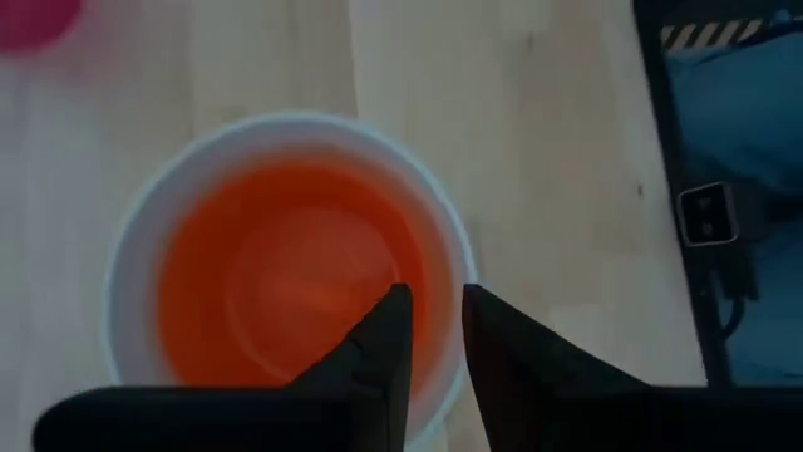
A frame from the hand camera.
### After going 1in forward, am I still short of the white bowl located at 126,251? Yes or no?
yes

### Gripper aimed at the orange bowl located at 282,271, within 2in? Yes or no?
no

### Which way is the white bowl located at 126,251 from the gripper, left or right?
left

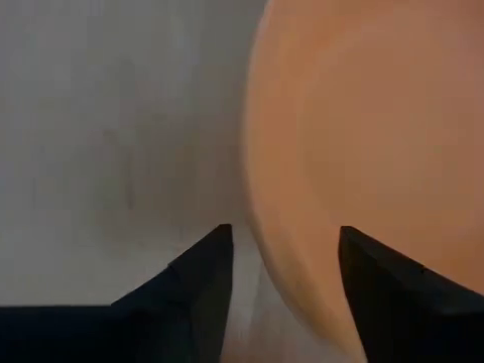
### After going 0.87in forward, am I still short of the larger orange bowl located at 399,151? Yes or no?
yes

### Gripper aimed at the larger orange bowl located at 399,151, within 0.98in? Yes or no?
no

